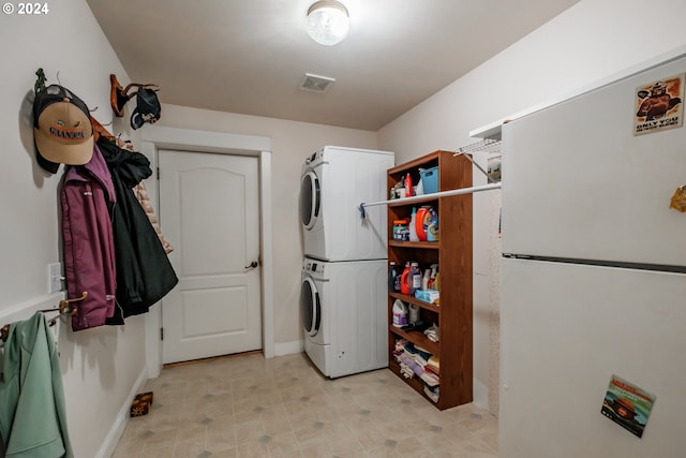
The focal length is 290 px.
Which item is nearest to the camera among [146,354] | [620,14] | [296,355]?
[620,14]

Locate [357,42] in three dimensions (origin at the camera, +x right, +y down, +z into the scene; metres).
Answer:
(0.09, -1.16, 1.82)

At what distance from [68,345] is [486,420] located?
2.39 metres

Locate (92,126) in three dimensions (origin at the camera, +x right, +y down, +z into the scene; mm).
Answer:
(-1107, -455, 1296)

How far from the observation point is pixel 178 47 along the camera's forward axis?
1.86 meters

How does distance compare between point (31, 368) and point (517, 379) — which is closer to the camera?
point (31, 368)

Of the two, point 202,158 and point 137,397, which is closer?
point 137,397

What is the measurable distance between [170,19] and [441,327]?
2506mm

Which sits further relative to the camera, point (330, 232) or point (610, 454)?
point (330, 232)

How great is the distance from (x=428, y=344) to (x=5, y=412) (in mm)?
2135

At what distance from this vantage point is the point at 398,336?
2.72m

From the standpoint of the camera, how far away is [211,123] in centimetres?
281

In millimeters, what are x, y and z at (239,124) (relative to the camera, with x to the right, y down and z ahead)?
(-1028, -1033, 2912)

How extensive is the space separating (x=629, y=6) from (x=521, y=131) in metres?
0.93

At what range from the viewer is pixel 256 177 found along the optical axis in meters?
3.12

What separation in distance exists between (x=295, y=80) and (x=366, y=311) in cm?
202

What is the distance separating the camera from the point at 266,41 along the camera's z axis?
1800mm

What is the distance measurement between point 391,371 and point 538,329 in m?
1.88

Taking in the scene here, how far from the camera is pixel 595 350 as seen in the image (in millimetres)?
887

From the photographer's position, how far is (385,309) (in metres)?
2.73

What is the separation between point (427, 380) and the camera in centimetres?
215

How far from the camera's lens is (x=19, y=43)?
3.28ft

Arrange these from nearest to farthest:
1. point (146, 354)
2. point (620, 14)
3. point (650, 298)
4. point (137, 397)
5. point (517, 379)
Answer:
point (650, 298) < point (517, 379) < point (620, 14) < point (137, 397) < point (146, 354)
